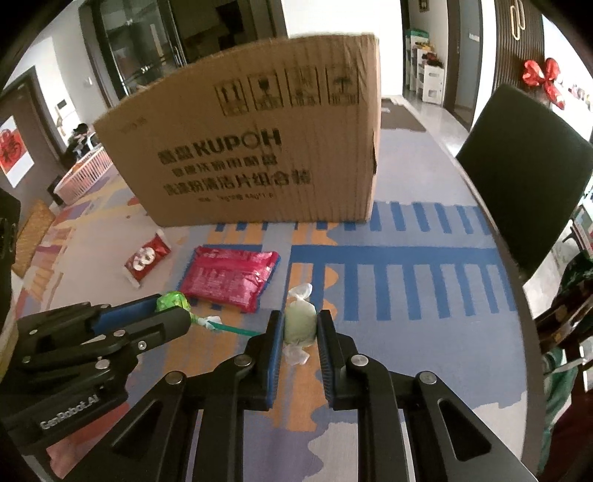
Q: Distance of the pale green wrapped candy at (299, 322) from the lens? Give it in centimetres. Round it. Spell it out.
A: eleven centimetres
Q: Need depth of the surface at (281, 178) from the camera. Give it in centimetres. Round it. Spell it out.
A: sixteen centimetres
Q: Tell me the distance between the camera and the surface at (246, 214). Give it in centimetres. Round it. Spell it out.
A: twenty centimetres
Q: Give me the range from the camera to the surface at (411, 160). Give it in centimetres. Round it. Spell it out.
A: twenty-four centimetres
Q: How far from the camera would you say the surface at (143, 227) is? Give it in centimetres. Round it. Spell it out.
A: twenty-four centimetres
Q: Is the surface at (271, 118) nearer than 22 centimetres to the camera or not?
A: yep
